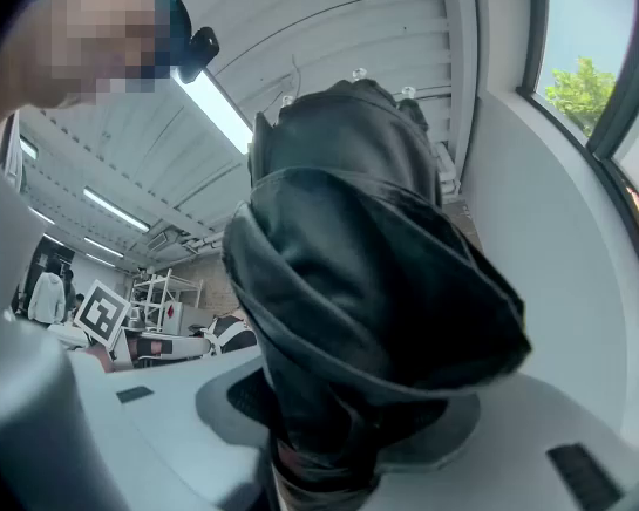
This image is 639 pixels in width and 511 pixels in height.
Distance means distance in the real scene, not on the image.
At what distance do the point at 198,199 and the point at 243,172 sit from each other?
37.85 inches

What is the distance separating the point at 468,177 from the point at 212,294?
11.996ft

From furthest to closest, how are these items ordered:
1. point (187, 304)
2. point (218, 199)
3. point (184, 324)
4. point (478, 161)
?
1. point (187, 304)
2. point (218, 199)
3. point (184, 324)
4. point (478, 161)

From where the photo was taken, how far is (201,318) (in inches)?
87.30

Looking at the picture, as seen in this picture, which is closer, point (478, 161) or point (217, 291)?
point (478, 161)

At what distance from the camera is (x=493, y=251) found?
105.1 cm

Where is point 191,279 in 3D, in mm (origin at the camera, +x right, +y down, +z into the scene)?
(-2472, 451, 3062)

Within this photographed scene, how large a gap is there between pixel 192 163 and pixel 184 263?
257.6 cm

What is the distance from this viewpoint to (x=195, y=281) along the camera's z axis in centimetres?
297.4

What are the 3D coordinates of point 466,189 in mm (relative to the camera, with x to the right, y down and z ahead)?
(1470, -689, 1381)

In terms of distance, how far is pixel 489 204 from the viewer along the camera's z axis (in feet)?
3.29

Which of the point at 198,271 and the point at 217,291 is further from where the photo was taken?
the point at 198,271

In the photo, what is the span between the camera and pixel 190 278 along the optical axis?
3102mm

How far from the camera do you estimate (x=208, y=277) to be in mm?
2831

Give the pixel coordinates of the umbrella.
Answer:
[362, 276]

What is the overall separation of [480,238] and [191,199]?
140.22 inches

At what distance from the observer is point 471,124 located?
3.035 feet

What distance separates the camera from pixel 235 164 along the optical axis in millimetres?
1768
